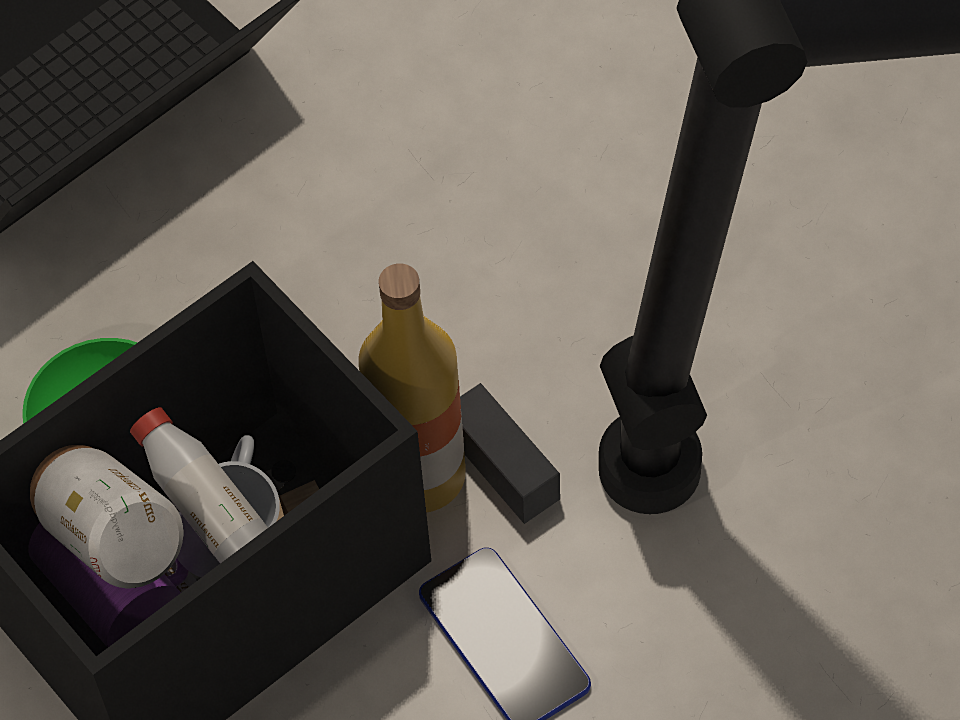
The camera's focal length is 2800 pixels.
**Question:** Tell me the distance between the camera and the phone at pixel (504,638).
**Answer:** About 2.23m

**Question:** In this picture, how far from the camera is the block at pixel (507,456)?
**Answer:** About 2.26m

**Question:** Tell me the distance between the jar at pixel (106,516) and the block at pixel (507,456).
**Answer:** About 0.38m

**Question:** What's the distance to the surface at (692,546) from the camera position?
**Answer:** About 2.27m

